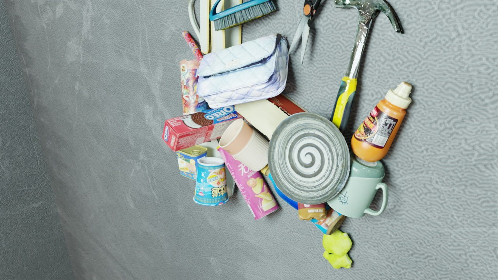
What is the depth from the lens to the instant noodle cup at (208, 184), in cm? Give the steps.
Edge pixels: (210, 157), (210, 205)
Physical span across the line of sight ≈ 13.1 cm
Span in the image = 205 - 157 = 48 px
Focal length ≈ 360 px
Depth = focal length × physical span / span in the image = 360 × 13.1 / 48 = 98.2 cm
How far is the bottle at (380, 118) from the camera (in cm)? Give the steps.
Edge pixels: (404, 81), (365, 161)
Physical span across the line of sight ≈ 15.5 cm
Span in the image = √((404 - 365)² + (161 - 81)²) = 89 px
Depth = focal length × physical span / span in the image = 360 × 15.5 / 89 = 62.7 cm
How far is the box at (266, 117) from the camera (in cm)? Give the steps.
Edge pixels: (234, 106), (307, 111)
Physical span across the line of sight ≈ 16.1 cm
Span in the image = √((307 - 234)² + (111 - 106)²) = 73 px
Depth = focal length × physical span / span in the image = 360 × 16.1 / 73 = 79.4 cm
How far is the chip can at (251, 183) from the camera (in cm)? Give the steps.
Edge pixels: (218, 146), (258, 219)
Physical span across the line of sight ≈ 21.2 cm
Span in the image = √((258 - 218)² + (219 - 146)²) = 83 px
Depth = focal length × physical span / span in the image = 360 × 21.2 / 83 = 92.0 cm
